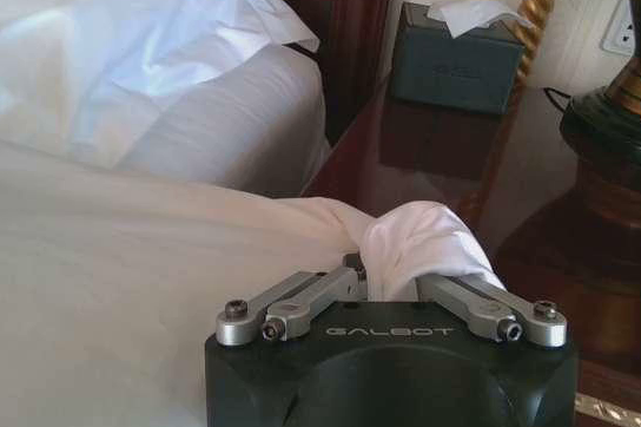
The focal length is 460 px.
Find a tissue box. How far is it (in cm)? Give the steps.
Location: (468, 72)
Edge pixels: (393, 48), (515, 74)
Size in the image = √((515 − 393)² + (74 − 48)²) = 125 px
True size ≈ 12.4 cm
Distance from the camera = focal length × true size / size in the image = 460 × 12.4 / 125 = 45.6 cm
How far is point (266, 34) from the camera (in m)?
0.57
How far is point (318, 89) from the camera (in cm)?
61.8
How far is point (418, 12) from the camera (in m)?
0.47
